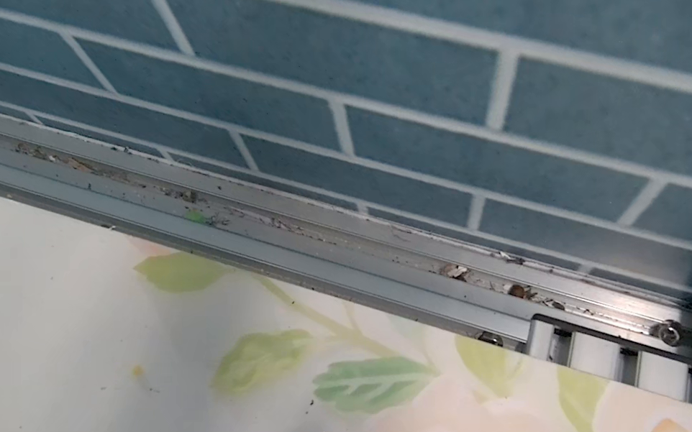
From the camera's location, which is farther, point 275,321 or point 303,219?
point 303,219

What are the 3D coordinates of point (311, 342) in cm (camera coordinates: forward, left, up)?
(20.5, 1.4, -5.1)

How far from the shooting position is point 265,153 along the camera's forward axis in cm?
26.3

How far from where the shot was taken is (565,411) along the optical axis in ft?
0.587

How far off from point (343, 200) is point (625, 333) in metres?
0.163

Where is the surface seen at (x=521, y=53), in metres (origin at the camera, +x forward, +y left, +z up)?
(0.151, -0.055, 0.046)

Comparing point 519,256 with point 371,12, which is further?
point 519,256

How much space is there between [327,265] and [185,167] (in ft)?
0.358

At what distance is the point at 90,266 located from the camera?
23.5 centimetres

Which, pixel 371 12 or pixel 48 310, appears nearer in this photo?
pixel 371 12

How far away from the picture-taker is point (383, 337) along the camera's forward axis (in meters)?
0.202

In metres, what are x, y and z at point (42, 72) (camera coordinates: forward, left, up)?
(0.278, 0.155, 0.067)

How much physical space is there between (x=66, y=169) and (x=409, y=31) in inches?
9.88

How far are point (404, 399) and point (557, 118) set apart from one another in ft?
0.377

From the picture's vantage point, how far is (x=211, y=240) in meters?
0.282

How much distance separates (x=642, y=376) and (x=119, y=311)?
235mm

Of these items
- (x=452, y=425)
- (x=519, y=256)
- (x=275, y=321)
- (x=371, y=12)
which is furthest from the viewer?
(x=519, y=256)

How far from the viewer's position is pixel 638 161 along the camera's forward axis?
0.169m

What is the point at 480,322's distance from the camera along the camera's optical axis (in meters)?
0.237

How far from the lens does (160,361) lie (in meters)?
0.210

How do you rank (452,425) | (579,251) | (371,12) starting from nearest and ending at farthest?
(371,12), (452,425), (579,251)

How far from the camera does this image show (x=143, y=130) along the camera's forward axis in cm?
29.4

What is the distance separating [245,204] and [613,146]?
198 mm
